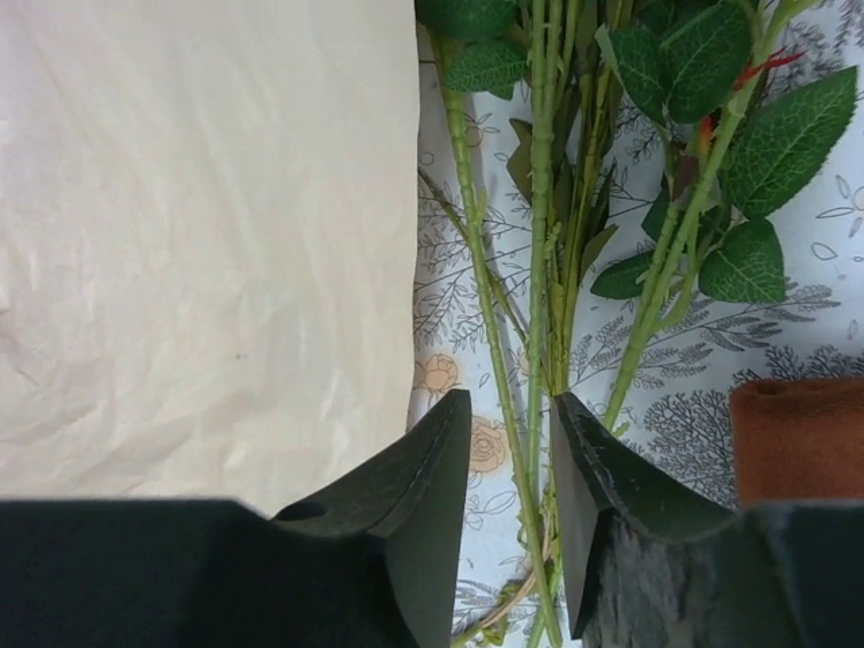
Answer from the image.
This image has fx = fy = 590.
How far ahead, along the approach direction, is the paper near column 176, row 138 from the gripper fingers?
1) 11.4 cm 2) 16.5 cm 3) 7.9 cm

2

Does the paper near column 176, row 138 lie left or right of the jaws?
1) right 2) left

2

